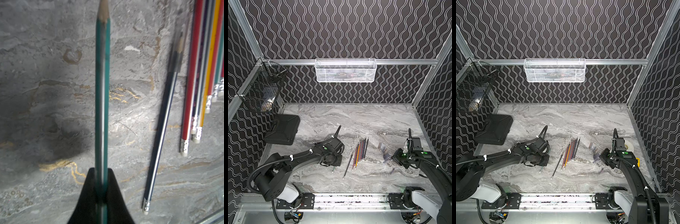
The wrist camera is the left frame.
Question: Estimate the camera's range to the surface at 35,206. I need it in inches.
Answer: 4.6 in.

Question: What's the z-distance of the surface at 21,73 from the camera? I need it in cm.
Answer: 8.8 cm.

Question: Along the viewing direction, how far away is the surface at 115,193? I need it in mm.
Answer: 72 mm.

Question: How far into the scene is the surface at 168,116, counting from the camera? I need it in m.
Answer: 0.137 m.

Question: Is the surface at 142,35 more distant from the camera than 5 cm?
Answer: Yes.

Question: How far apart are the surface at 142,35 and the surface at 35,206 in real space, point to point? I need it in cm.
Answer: 17.7 cm.

